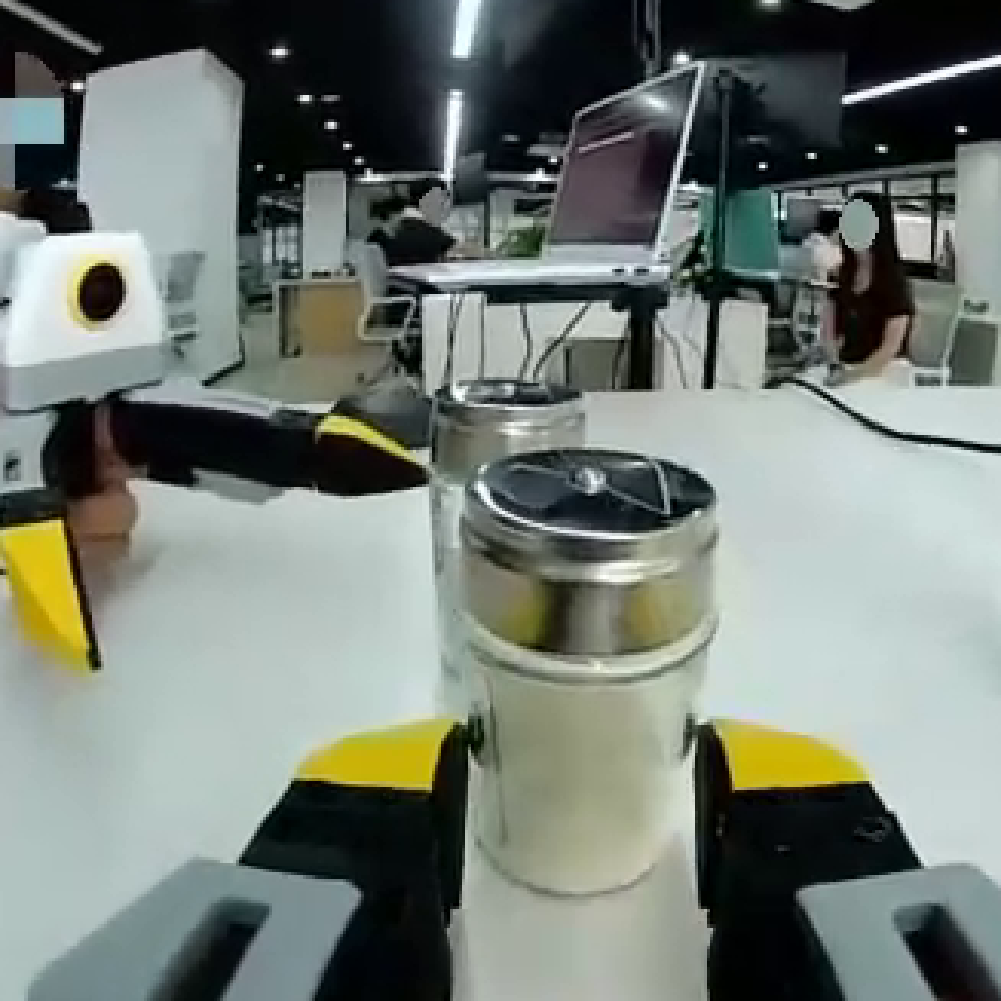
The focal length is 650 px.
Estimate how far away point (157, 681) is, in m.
0.172
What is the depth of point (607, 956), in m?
0.100
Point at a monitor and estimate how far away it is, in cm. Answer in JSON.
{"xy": [632, 139], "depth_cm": 74.4}
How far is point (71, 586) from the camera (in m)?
0.129
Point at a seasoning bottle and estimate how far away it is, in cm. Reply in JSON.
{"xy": [592, 546], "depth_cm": 9.4}
